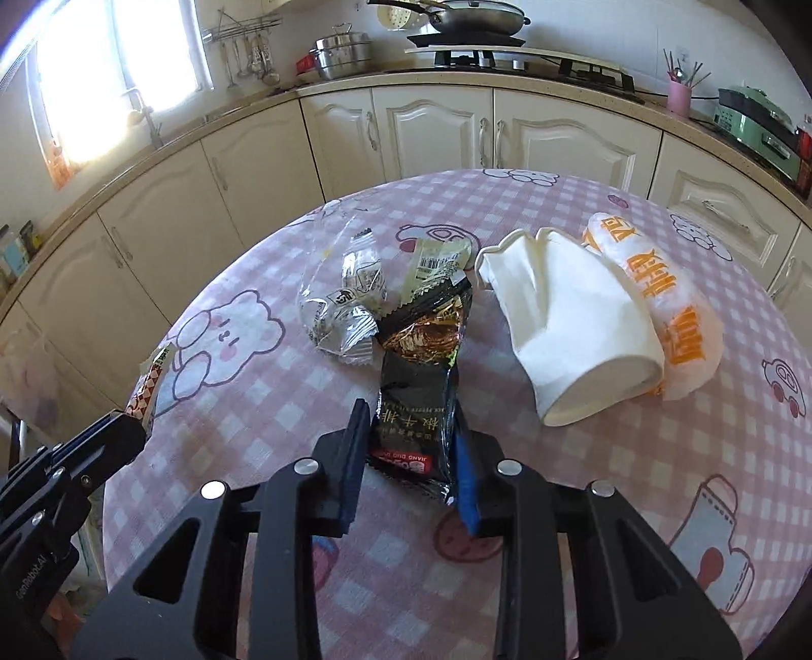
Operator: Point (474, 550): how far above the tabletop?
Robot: Its height is 0.0 centimetres.
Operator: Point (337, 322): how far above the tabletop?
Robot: It's 1.9 centimetres up.
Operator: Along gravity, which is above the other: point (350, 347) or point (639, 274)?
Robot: Point (639, 274) is higher.
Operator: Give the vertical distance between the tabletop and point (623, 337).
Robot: Its height is 5.2 centimetres.
